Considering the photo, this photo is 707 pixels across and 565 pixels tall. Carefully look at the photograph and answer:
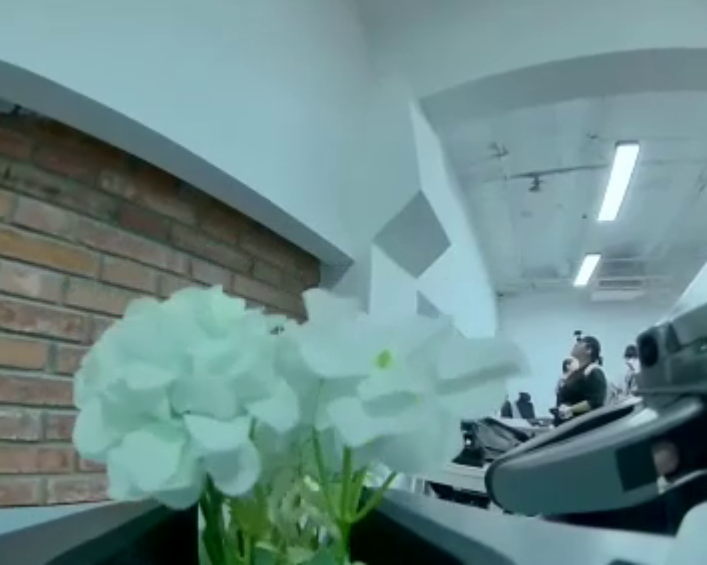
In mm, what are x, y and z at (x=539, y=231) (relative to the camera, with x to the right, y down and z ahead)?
(2303, -678, 3705)

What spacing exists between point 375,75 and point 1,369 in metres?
1.511

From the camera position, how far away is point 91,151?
431mm

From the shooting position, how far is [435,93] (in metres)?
1.190

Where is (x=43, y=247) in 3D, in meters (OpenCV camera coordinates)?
(-0.496, -0.086, 0.341)

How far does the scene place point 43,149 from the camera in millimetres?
350

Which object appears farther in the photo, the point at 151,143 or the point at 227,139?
the point at 227,139

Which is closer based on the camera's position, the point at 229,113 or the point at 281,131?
the point at 229,113

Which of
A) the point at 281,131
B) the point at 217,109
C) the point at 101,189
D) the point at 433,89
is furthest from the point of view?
the point at 433,89

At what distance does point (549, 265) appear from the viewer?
14.683 ft

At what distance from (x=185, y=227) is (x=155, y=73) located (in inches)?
12.54

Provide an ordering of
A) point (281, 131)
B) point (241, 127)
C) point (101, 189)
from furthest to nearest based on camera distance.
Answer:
point (281, 131) → point (241, 127) → point (101, 189)

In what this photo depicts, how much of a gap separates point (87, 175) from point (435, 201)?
1.006 metres

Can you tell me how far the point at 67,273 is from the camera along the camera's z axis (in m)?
0.372

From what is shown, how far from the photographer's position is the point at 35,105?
11.77 inches

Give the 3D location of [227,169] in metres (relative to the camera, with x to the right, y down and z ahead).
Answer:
(-0.239, -0.234, 0.565)

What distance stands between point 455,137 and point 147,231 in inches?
104.37

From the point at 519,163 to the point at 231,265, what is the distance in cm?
293.6

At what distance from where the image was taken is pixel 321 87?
0.950 m

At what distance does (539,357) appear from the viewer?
4.632 meters

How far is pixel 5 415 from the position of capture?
0.235m

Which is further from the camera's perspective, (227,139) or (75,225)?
(227,139)

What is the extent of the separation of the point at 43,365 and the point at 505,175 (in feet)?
11.352
